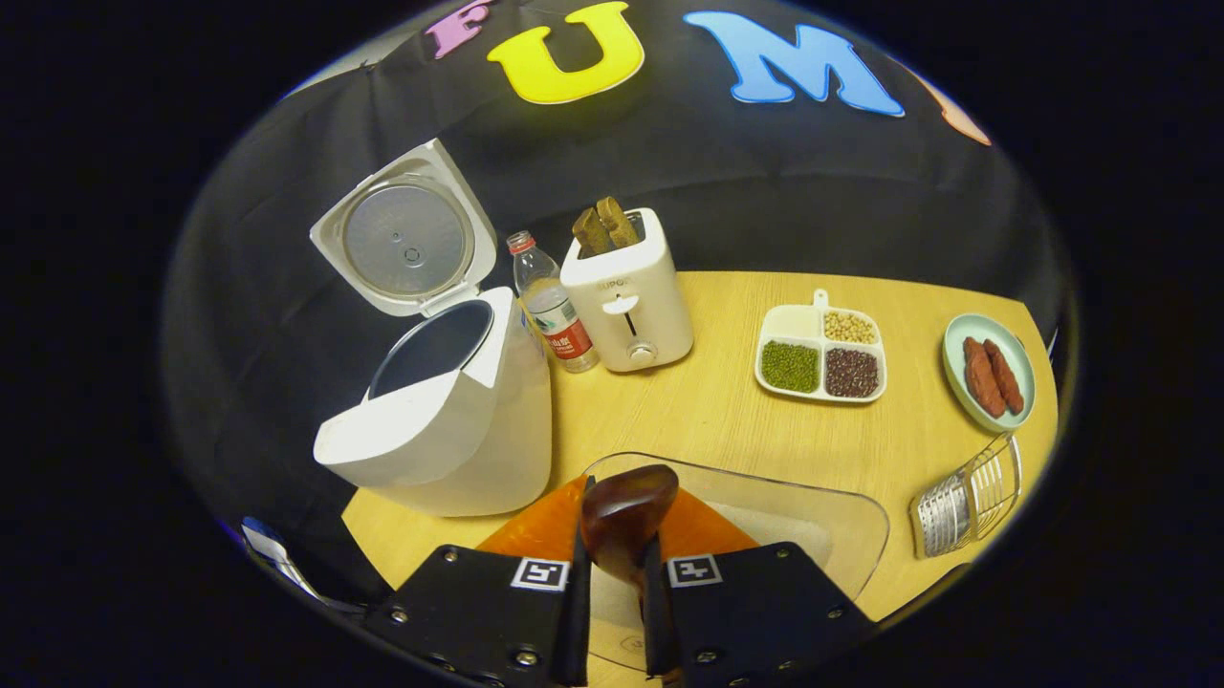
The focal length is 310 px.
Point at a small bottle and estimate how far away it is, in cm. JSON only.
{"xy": [537, 273], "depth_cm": 33.9}
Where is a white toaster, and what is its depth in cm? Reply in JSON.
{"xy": [622, 285], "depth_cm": 30.6}
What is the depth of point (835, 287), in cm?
39.5
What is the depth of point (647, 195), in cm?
52.3
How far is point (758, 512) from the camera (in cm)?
20.6
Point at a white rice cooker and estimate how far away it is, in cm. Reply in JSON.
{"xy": [440, 442], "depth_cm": 16.8}
